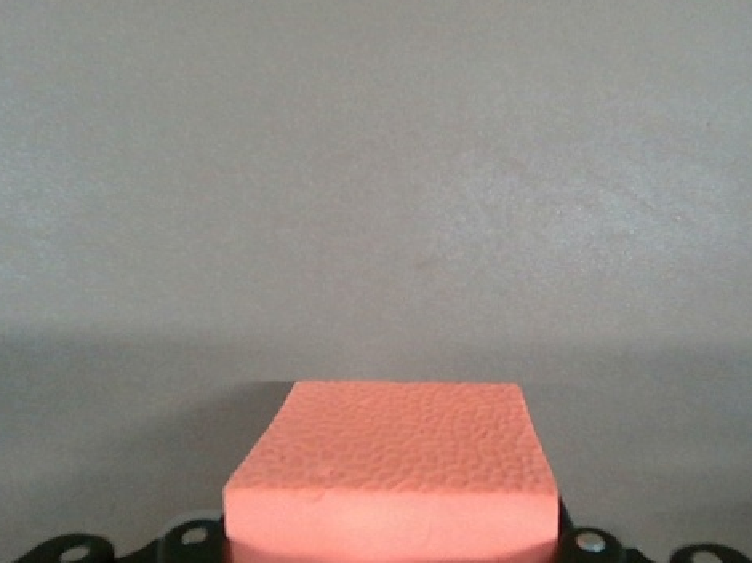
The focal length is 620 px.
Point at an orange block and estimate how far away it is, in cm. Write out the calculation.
Location: (392, 506)
Edges: (226, 512), (557, 512)
Size in pixels = 557 − 226 = 331 px
Real size ≈ 5.7 cm
Distance from the camera = focal length × real size / size in pixels = 620 × 5.7 / 331 = 10.7 cm
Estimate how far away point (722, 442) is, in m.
0.212
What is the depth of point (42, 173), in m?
0.176
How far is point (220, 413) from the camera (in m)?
0.183
